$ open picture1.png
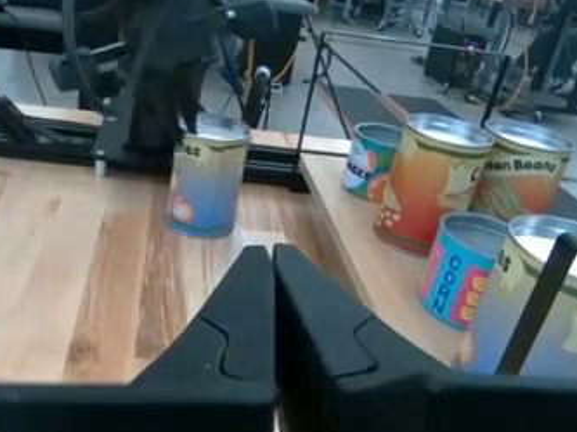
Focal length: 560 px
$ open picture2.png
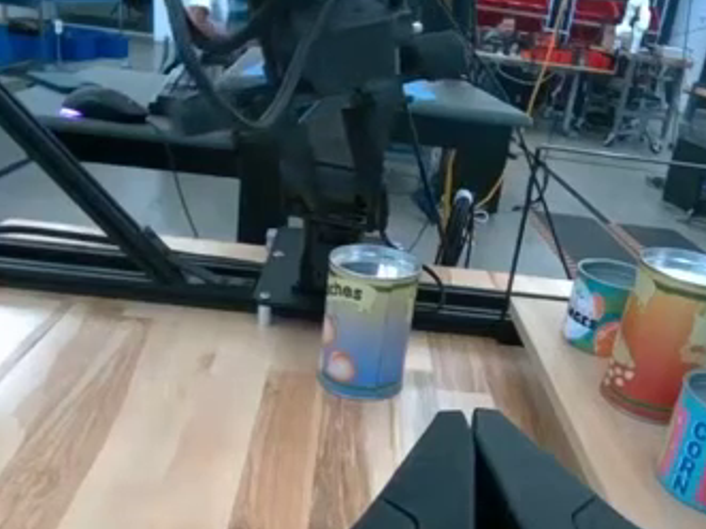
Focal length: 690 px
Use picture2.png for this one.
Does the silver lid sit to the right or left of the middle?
right
